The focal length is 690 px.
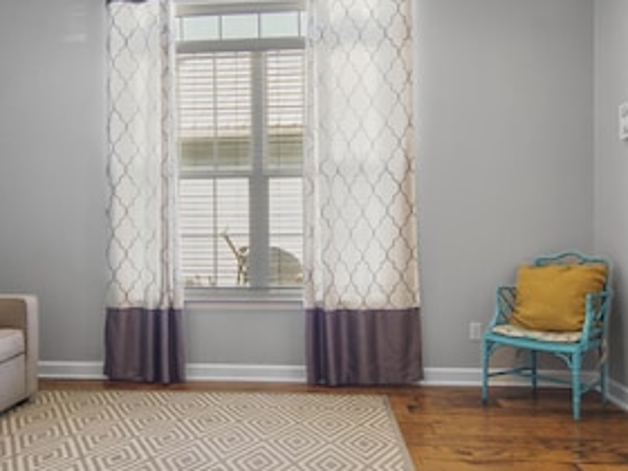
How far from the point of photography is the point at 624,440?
3576 millimetres

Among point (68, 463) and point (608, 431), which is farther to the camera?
point (608, 431)

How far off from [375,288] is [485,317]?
75 cm

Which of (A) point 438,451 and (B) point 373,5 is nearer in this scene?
(A) point 438,451

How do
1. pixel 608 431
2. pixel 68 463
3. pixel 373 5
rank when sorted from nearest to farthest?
pixel 68 463
pixel 608 431
pixel 373 5

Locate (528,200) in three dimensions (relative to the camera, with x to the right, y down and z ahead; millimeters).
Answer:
(1400, -237, 4662)

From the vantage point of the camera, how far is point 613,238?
14.2ft

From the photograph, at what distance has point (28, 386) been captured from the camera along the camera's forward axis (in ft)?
13.1

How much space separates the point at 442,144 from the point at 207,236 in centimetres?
174

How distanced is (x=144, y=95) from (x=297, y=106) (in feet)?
3.48

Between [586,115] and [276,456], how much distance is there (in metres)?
2.99

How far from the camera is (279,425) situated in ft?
12.2

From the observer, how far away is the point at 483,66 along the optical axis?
4.63 meters

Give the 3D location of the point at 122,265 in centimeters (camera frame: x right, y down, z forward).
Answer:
(-132, 20, 464)

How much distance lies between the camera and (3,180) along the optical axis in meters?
4.79

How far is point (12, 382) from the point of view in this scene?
382 centimetres

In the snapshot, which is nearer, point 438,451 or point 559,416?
point 438,451

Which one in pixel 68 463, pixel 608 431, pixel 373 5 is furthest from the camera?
pixel 373 5

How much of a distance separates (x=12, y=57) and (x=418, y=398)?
3636mm

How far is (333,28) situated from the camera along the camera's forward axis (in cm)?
458

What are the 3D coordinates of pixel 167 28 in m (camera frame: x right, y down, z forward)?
(-1.01, -1.42, 4.59)

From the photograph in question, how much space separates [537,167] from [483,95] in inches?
23.2

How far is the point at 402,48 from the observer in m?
4.55
